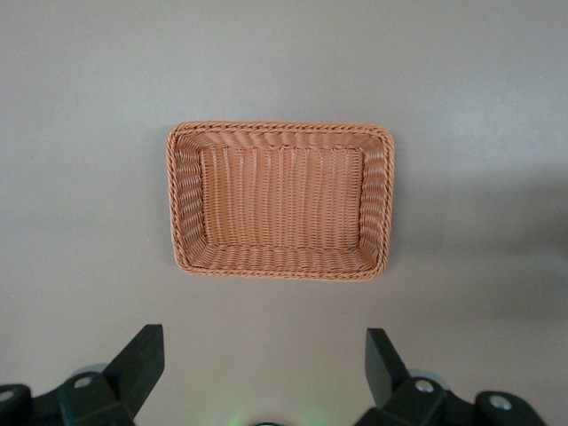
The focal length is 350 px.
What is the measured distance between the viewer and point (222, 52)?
1.799 feet

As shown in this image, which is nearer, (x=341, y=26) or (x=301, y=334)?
(x=341, y=26)

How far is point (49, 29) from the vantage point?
55.1 centimetres

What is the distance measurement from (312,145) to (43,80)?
0.460 meters

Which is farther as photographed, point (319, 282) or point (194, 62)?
point (319, 282)

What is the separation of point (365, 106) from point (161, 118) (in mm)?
337

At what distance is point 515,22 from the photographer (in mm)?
523

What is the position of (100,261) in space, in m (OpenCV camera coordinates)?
(-0.343, 0.082, 0.629)

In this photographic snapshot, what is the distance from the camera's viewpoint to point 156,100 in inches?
22.34

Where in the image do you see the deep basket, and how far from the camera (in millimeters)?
(177,204), 546 millimeters

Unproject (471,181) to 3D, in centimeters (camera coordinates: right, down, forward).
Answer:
(31.1, -5.9, 57.5)

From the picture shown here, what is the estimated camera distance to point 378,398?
0.420 feet

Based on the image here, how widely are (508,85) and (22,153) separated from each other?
2.688ft

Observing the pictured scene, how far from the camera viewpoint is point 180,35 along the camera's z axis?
0.545 m

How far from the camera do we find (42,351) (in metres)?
0.673

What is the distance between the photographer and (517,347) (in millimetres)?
632

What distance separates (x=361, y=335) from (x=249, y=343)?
0.211 meters

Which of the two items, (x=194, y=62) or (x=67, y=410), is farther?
(x=194, y=62)
